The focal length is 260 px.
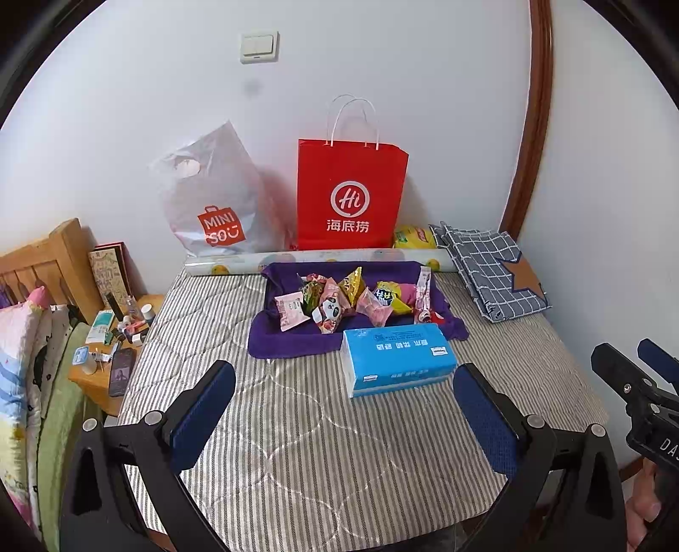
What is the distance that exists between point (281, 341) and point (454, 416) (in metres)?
0.284

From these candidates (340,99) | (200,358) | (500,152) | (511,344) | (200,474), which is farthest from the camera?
(500,152)

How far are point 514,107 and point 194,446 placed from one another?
95.5 centimetres

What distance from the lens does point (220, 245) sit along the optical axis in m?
0.524

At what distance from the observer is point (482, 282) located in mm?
530

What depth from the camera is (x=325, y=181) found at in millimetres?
516

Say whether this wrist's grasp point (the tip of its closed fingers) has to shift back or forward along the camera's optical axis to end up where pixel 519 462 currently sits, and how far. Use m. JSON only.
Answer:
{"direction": "back", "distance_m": 0.079}

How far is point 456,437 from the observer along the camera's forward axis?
0.303 metres

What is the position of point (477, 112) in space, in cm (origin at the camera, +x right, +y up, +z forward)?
(37.5, 50.0, 54.5)

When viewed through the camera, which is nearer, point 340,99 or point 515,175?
point 340,99

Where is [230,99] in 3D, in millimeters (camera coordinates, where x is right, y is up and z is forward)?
(-271, 449, 455)

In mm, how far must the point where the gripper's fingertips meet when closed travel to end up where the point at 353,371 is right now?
209

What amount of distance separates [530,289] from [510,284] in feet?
0.227

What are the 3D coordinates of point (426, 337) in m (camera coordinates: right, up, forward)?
(0.123, -0.072, 0.376)

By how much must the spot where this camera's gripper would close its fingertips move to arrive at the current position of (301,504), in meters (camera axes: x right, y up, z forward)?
(-0.049, -0.214, 0.094)

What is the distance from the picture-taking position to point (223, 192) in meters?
0.443

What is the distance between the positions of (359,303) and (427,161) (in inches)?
18.10

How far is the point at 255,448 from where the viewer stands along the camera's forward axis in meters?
0.275

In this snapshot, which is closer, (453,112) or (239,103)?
(239,103)

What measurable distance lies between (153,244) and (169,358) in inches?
18.43

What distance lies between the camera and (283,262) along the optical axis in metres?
0.540

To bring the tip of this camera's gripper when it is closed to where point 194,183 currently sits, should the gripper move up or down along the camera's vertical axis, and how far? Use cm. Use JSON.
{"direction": "up", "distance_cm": 23.6}

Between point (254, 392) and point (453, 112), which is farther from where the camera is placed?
point (453, 112)

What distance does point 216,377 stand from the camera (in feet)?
0.293

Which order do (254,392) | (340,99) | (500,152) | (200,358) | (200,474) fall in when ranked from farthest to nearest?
(500,152)
(340,99)
(200,358)
(254,392)
(200,474)

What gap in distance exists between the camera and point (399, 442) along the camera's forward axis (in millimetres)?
301

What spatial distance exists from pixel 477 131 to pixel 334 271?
57.7cm
